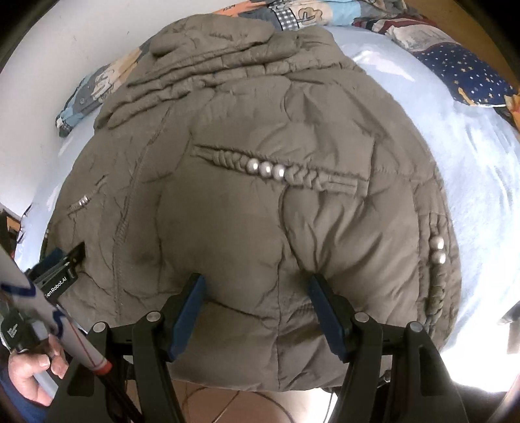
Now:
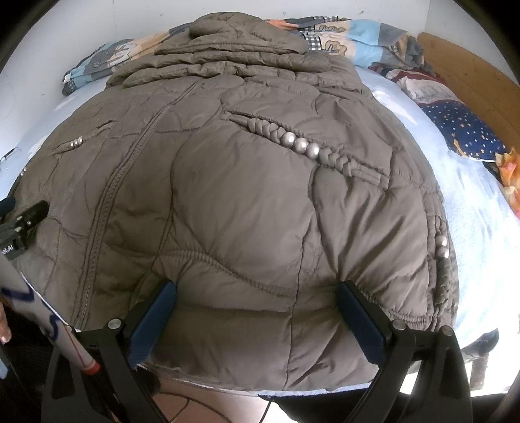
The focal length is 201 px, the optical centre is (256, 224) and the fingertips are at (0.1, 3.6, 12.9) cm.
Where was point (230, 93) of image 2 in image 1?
[198, 118]
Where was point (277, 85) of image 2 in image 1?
[243, 90]
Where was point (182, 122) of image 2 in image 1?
[159, 168]
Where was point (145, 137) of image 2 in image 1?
[134, 189]
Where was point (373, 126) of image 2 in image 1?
[350, 112]
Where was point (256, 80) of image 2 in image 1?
[224, 90]
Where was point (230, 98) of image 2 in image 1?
[198, 124]
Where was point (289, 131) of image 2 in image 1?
[252, 157]
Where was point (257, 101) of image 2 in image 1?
[222, 122]
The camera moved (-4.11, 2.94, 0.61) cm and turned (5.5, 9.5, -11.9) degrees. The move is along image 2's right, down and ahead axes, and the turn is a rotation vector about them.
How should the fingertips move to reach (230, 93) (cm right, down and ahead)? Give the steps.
In image 1: (198, 118)
Lens distortion: significant, but it mostly cancels in the depth
Corrected for the turn = (198, 118) rotated by (-5.5, -9.5, 11.9) degrees = (186, 124)
Parallax in x = 186 − 230 = -44 px
Pixels from centre = 186 − 256 = -70 px
Depth = (focal length × move right − pixels from centre × move ahead) / parallax = (201 × (-4.11) − (-70) × 0.61) / (-44) = (-826.11 − (-42.7)) / (-44) = -783.41 / (-44) = 17.8 cm
Right of the camera ≈ -2.8 cm
Down from the camera ≈ -13.8 cm
From the fingertips = (right, down, depth) − fingertips = (-2.8, -13.8, 17.8) − (0.1, 3.6, 12.9) = (-2.9, -17.4, 4.9) cm
Between the fingers? no
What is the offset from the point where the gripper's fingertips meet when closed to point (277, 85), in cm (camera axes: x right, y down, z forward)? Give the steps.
In image 1: (243, 90)
Lens distortion: significant, but it mostly cancels in the depth
Corrected for the turn = (243, 90) rotated by (-5.5, -9.5, 11.9) degrees = (236, 112)
Parallax in x = 236 − 277 = -41 px
Pixels from centre = 236 − 256 = -20 px
Depth = (focal length × move right − pixels from centre × move ahead) / parallax = (201 × (-4.11) − (-20) × 0.61) / (-41) = (-826.11 − (-12.2)) / (-41) = -813.91 / (-41) = 19.9 cm
Right of the camera ≈ 2.5 cm
Down from the camera ≈ -16.8 cm
From the fingertips = (right, down, depth) − fingertips = (2.5, -16.8, 19.9) − (0.1, 3.6, 12.9) = (2.4, -20.4, 7.0) cm
Between the fingers? no
